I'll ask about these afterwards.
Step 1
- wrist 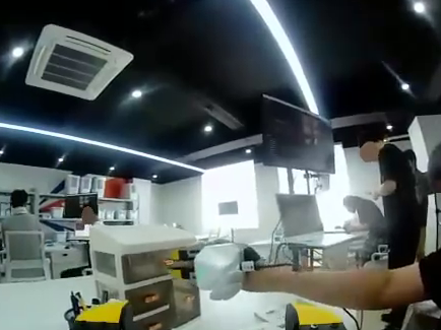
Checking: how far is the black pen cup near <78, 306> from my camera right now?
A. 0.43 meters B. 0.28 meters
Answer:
B
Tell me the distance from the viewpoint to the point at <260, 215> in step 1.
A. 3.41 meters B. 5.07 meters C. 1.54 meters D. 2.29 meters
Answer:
B
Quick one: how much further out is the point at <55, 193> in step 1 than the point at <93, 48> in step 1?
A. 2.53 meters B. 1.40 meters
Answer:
A
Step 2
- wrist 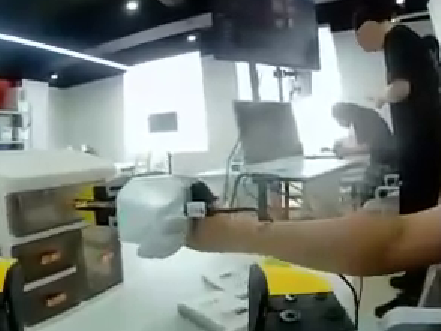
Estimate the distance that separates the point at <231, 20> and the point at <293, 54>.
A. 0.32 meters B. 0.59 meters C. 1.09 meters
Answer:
A
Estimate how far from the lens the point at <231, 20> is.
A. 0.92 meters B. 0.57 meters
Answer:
A
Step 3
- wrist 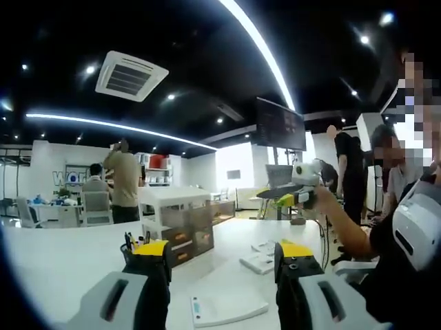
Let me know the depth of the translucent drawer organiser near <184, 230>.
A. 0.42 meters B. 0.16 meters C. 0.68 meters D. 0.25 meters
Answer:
A
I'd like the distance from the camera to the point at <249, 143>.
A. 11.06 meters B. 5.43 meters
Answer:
B
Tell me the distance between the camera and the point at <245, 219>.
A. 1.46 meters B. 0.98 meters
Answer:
B
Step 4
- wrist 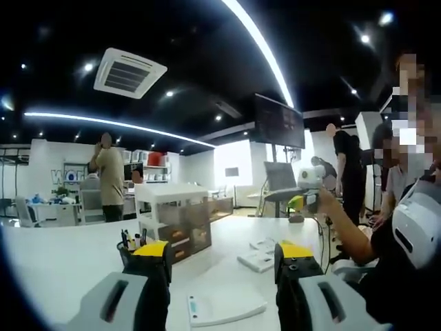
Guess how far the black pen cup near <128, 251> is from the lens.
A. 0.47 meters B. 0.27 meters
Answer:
B
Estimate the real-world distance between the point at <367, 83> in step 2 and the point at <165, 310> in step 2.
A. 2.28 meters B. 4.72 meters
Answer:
B
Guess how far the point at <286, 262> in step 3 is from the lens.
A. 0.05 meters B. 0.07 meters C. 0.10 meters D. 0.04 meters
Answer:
B
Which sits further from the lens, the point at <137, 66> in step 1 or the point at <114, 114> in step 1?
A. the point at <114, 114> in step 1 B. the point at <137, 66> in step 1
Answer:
A
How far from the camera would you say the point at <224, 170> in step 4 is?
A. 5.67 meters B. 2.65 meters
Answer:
A
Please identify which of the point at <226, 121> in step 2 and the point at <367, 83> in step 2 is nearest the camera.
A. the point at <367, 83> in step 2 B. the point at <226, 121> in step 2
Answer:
A
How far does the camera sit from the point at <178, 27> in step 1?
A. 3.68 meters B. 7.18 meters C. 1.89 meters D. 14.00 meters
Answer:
C
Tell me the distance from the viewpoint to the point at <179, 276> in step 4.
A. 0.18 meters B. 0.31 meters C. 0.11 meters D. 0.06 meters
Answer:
B
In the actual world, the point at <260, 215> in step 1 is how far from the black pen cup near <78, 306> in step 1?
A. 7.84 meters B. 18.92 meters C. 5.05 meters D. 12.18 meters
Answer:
C
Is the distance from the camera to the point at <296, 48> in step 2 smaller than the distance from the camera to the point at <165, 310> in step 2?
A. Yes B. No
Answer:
B
